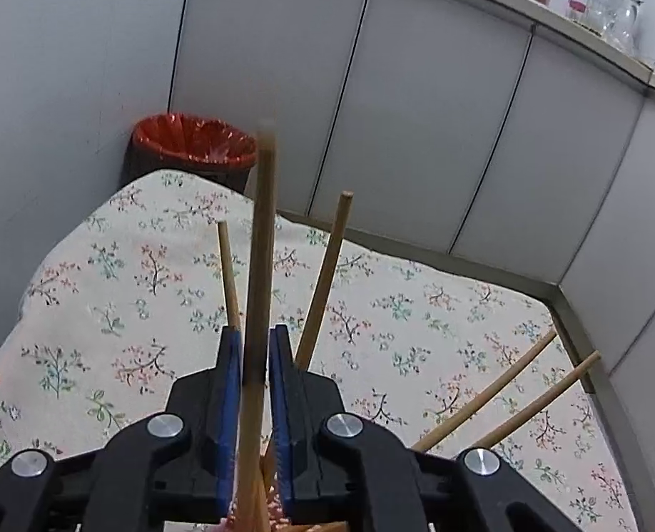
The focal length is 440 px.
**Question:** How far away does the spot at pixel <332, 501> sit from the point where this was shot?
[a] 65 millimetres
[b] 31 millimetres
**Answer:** [a] 65 millimetres

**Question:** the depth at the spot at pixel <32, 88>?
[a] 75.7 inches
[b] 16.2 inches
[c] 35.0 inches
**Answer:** [b] 16.2 inches

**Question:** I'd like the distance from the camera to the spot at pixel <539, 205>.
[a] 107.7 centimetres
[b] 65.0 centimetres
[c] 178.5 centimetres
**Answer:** [a] 107.7 centimetres

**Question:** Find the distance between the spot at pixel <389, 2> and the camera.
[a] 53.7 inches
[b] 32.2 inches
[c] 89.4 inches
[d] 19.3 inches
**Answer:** [b] 32.2 inches

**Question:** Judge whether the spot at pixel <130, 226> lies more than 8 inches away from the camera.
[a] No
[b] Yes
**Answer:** [b] Yes

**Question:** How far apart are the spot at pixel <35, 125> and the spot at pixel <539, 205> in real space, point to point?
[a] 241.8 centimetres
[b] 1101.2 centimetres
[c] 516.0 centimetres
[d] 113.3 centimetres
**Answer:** [d] 113.3 centimetres

